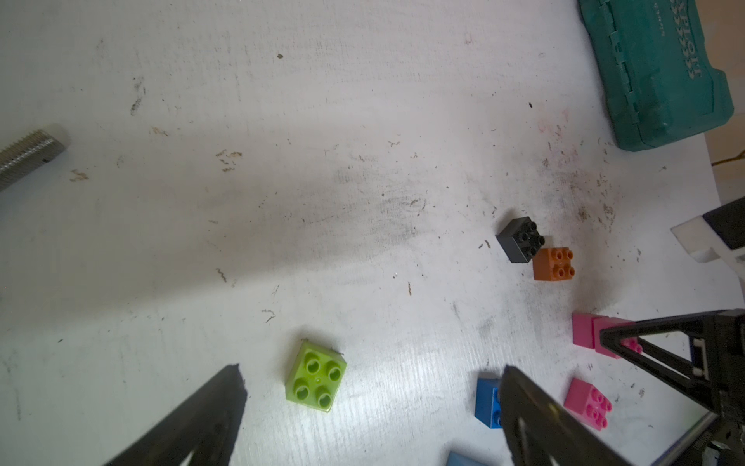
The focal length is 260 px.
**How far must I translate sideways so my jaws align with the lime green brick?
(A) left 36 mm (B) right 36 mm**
A

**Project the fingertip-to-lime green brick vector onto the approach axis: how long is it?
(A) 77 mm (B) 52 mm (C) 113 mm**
B

